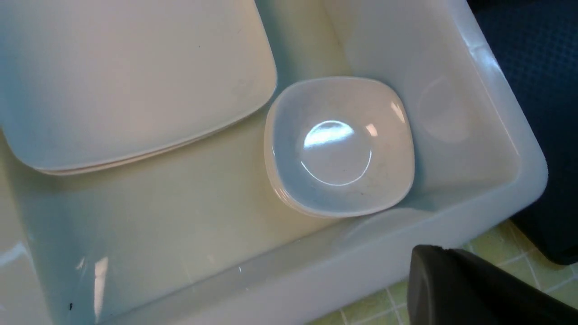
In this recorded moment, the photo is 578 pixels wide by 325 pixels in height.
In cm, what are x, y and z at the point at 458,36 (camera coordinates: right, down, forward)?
(11.4, -8.9, 27.9)

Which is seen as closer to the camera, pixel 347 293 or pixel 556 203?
pixel 347 293

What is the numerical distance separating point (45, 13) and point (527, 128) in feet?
1.309

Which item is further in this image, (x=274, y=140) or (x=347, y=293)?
(x=274, y=140)

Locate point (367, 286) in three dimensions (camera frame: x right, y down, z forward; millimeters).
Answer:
(46, 71, 245)

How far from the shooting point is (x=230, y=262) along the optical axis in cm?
36.4

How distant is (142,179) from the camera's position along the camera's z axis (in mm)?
369

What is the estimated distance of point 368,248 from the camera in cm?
24.9

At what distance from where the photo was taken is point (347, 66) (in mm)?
419

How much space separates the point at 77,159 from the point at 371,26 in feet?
0.916

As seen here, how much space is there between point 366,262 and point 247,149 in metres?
0.181

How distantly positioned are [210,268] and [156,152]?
0.371 feet

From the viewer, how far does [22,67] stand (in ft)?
1.139

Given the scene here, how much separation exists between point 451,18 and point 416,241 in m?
0.151

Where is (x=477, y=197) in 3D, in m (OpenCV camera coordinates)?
(0.120, 0.020, 0.265)

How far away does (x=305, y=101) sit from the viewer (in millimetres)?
372

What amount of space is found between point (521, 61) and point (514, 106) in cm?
19.9

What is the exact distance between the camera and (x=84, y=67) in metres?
0.359

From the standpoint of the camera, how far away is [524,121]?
0.278 metres

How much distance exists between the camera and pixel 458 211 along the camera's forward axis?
10.24 inches

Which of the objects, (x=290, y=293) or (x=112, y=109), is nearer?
(x=290, y=293)
